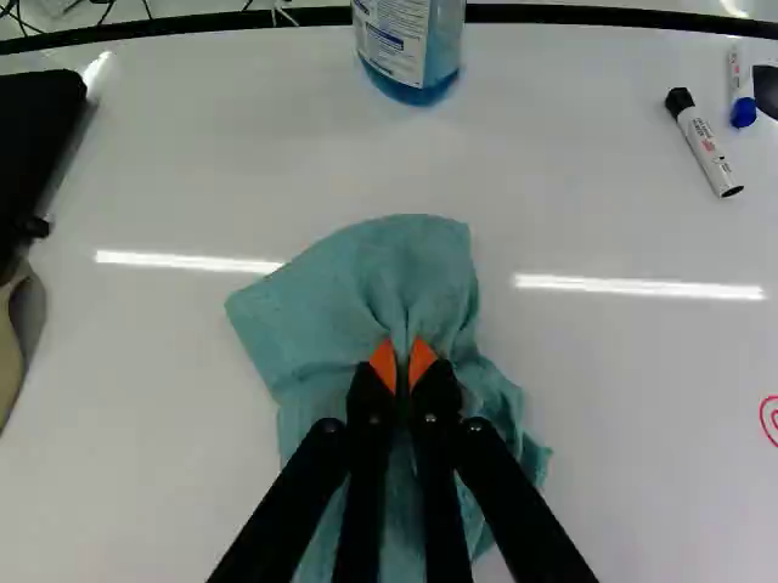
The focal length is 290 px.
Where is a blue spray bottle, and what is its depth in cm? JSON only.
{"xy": [411, 47], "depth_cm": 23.8}
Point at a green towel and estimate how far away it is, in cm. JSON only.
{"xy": [364, 293], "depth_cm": 18.4}
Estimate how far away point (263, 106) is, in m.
0.296
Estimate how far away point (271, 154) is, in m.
0.277
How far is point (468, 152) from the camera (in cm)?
26.9
